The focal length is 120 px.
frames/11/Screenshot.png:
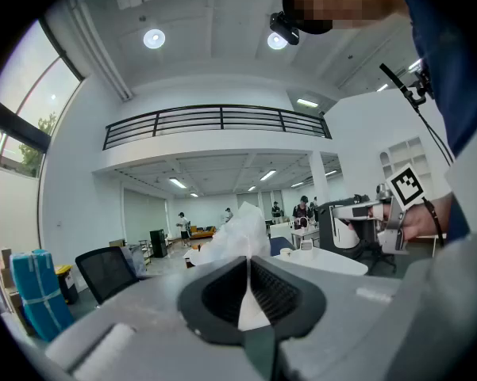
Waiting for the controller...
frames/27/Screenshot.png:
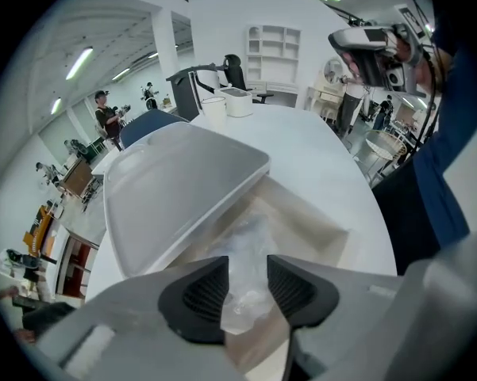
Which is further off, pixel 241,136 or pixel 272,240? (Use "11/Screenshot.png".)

Pixel 241,136 is deeper.

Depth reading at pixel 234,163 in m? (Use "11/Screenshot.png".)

Somewhere near 3.42 m.

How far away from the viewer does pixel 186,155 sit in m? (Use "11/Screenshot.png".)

2.26 m.

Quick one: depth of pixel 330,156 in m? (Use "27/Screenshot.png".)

Roughly 0.27 m.

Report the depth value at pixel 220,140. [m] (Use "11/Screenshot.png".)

Around 2.24 m.

